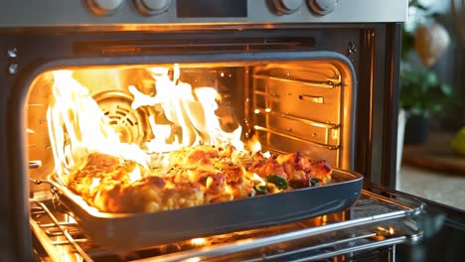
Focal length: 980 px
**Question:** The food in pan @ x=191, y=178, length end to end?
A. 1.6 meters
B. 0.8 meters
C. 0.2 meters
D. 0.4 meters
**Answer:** D

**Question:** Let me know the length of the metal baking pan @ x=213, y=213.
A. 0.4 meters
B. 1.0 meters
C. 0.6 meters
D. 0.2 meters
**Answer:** A

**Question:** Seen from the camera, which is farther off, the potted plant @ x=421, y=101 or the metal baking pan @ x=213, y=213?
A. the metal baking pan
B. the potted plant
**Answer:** B

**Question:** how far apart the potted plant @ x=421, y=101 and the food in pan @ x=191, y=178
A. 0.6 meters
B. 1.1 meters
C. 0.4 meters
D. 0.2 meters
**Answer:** B

